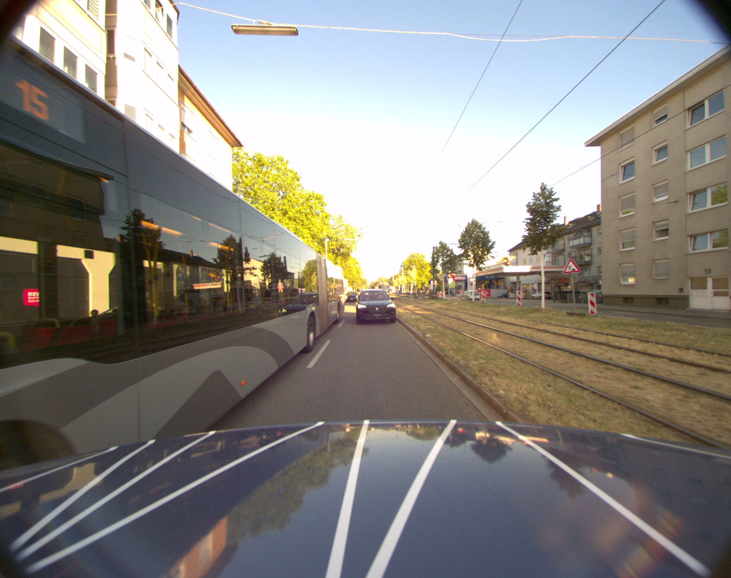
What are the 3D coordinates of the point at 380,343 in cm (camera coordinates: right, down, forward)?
(43, 160, 799)

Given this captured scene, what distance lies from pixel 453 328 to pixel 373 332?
3.36m

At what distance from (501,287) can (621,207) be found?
2279 inches

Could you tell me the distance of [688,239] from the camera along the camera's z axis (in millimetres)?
16563

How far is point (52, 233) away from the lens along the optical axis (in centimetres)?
131

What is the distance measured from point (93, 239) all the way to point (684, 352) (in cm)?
1076

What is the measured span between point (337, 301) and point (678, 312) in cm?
2083

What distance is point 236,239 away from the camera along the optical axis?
3.17 meters

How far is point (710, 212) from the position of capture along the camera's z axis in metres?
15.4

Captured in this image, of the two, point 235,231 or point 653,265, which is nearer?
point 235,231

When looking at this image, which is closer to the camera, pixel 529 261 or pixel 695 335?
pixel 695 335

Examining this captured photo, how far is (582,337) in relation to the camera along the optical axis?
27.7 ft

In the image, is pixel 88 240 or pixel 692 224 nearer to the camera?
pixel 88 240

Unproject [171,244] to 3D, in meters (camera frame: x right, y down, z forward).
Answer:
(-3.31, -0.79, 4.33)

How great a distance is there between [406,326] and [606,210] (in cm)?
2358

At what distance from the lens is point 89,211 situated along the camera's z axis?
1532 millimetres

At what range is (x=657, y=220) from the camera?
18120mm

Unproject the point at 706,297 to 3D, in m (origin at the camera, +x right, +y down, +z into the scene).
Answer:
(20.75, 0.37, 15.70)

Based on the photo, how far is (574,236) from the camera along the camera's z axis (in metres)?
43.2

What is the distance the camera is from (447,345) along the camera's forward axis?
22.5 ft

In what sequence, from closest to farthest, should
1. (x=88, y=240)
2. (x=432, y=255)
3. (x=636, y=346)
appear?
(x=88, y=240)
(x=636, y=346)
(x=432, y=255)

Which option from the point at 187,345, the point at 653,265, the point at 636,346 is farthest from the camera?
the point at 653,265

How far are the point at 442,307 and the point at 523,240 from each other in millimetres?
9479
